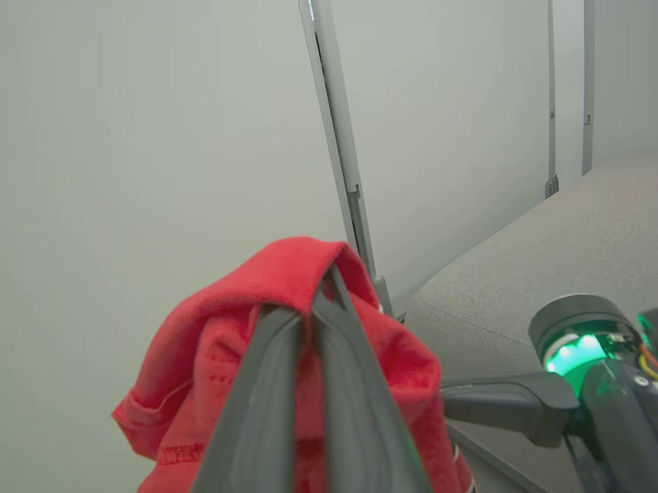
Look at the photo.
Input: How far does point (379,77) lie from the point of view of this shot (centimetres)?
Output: Close to 78.8 cm.
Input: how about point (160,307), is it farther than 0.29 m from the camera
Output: Yes.
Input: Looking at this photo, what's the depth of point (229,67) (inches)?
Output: Point (229,67) sits about 22.6 in away.
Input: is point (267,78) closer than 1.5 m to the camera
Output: Yes.
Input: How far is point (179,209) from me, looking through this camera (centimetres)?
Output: Looks like 56.8 cm.
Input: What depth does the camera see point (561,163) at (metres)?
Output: The camera is 1.478 m from point (561,163).
